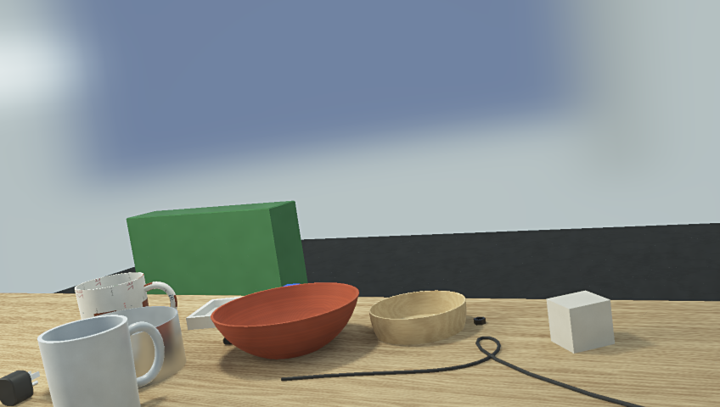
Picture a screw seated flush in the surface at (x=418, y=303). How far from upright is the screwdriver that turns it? 83 degrees
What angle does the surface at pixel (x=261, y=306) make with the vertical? 29 degrees
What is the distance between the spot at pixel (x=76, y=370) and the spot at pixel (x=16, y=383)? 18 cm
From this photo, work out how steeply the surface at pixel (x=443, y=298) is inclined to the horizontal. 86 degrees
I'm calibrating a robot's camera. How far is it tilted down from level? 7 degrees
